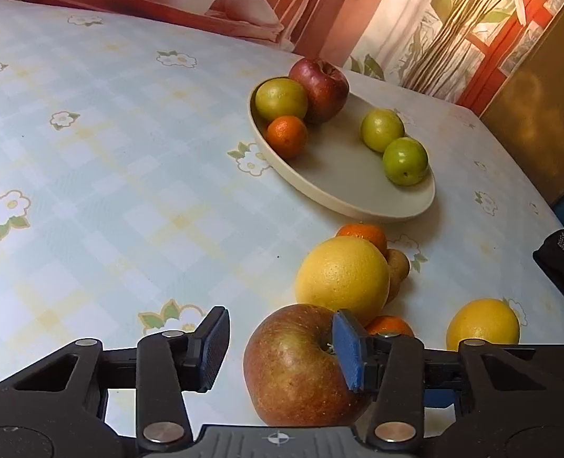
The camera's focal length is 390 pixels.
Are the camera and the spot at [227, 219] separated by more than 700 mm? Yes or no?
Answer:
no
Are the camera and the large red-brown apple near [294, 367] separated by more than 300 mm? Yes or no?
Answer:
no
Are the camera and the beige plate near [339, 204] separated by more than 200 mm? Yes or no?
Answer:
yes
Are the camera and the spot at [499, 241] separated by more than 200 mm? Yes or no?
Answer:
yes
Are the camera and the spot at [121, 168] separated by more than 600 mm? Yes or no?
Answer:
no
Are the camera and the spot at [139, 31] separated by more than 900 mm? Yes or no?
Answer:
no
